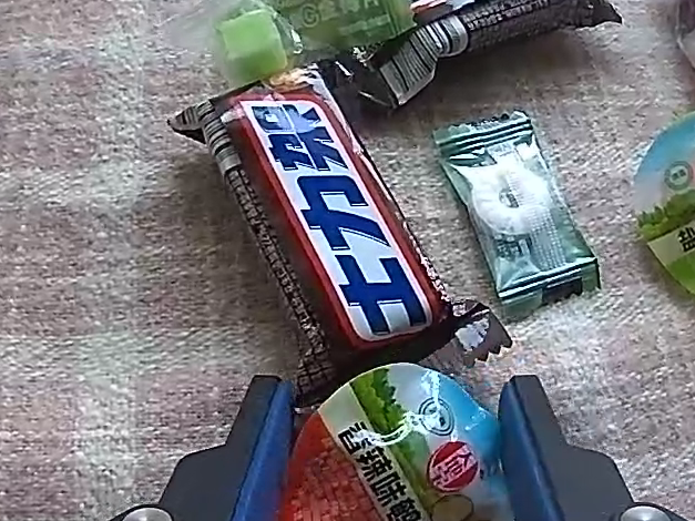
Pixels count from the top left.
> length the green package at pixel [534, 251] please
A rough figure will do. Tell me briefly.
The length of the green package at pixel [534, 251] is about 5 centimeters.
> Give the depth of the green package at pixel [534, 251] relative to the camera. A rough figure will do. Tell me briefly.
The green package at pixel [534, 251] sits 15 centimeters from the camera.
